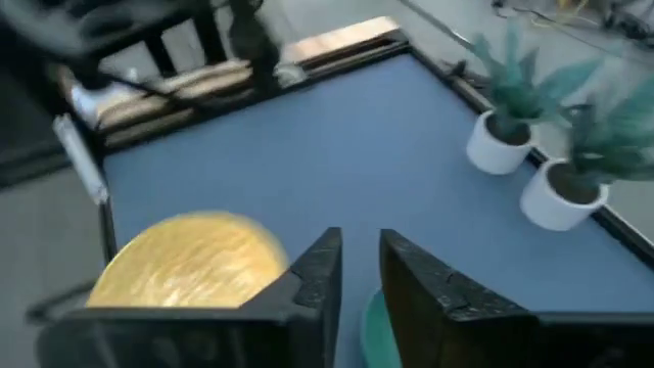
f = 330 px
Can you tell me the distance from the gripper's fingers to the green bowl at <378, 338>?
roughly 14.8 in
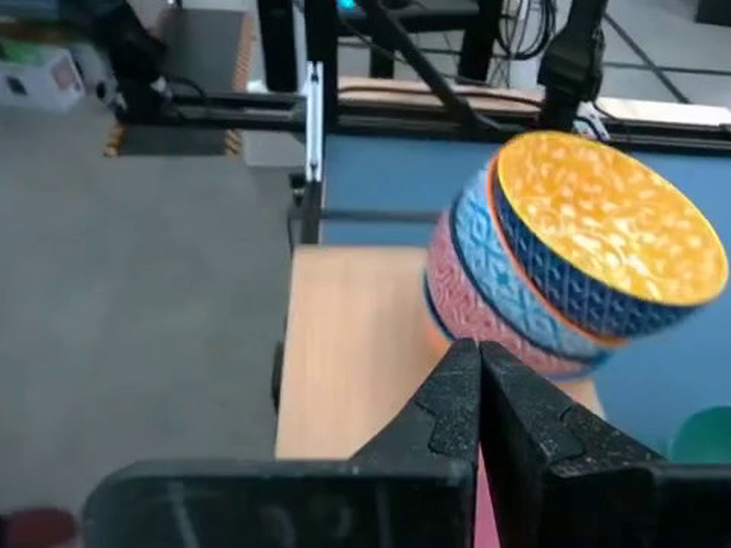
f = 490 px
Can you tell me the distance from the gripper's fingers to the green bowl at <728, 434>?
roughly 16.5 in
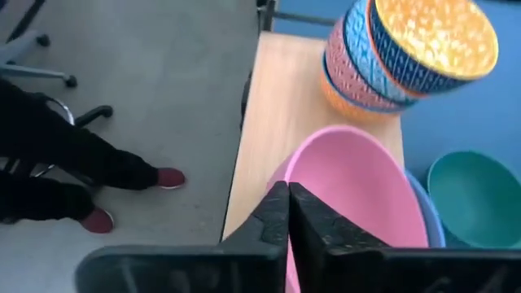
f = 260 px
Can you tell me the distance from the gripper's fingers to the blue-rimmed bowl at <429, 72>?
roughly 6.6 in
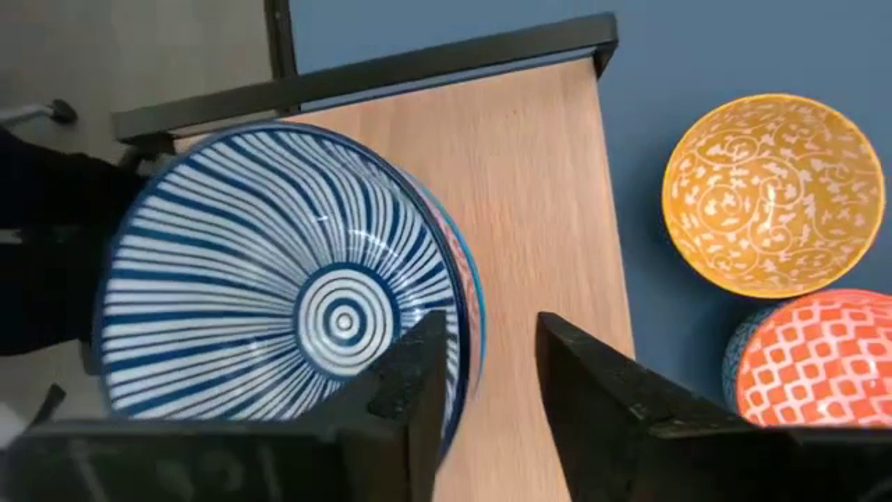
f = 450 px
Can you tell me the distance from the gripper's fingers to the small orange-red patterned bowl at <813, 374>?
roughly 12.3 in
